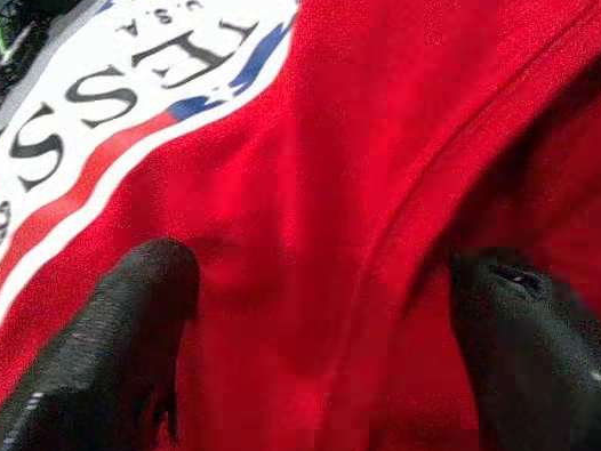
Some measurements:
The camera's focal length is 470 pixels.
pixel [243, 35] z distance from camera (cm): 14.3
d(pixel [417, 2], pixel [299, 257]) (cm): 5.6
pixel [431, 64] distance from lens (cm): 9.2
Euclidean distance pixel [569, 352] to pixel [431, 64] (cm): 5.7
more distant of pixel [569, 352] / pixel [417, 2]: pixel [417, 2]
pixel [198, 309] camera range (cm): 10.6
